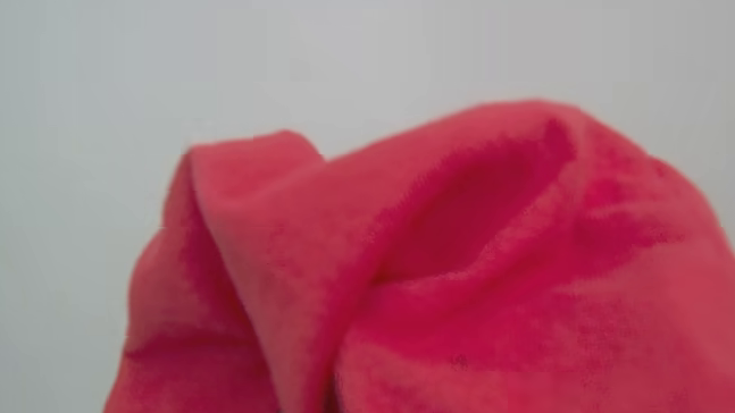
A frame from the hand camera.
please estimate depth for the spot at pixel [47, 106]
Report lengths in inches. A rough figure will do. -> ~23 inches
Can you estimate how far the spot at pixel [32, 83] is from the spot at pixel [293, 52] (inches)? A rough figure will do. -> ~10 inches
From the viewpoint of this shot, is the spot at pixel [503, 33] under 9.7 inches away? (Y/N) -> N
Distance of the spot at pixel [32, 83] from the lens (inches)? A rough figure will do. -> ~23 inches
From this vantage point, how far off is the spot at pixel [293, 52] (inches)? A rough figure will do. -> ~23 inches
